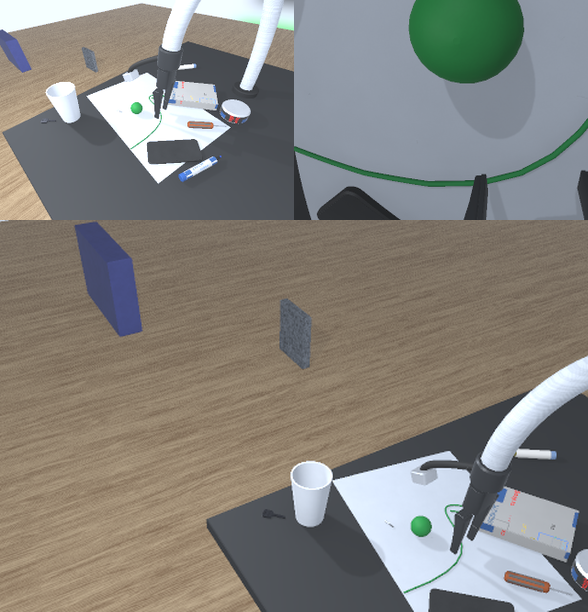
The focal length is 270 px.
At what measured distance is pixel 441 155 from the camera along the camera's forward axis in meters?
0.15

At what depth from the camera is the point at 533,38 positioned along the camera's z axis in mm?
107

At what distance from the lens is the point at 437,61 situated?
0.268 ft

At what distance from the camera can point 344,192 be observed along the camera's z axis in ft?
0.57

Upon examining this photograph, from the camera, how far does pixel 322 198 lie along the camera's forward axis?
198 mm

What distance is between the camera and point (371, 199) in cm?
17.8

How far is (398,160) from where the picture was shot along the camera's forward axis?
0.16 meters

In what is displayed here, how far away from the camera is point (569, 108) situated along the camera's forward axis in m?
0.12
